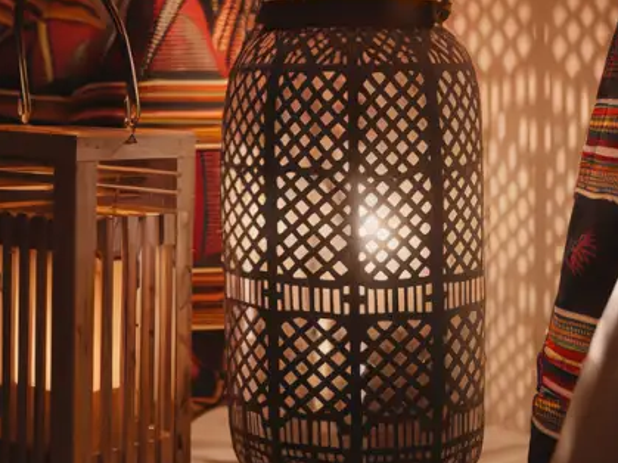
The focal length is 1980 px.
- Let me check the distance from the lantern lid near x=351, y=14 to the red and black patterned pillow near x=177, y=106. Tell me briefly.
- ~0.39 m
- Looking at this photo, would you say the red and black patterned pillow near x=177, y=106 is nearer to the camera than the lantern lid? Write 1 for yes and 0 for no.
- 0
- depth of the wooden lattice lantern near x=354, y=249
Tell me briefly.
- It's about 1.79 m away.
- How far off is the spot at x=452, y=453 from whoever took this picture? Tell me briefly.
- Approximately 1.81 m.
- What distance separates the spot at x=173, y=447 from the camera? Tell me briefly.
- 1.85 m or so.
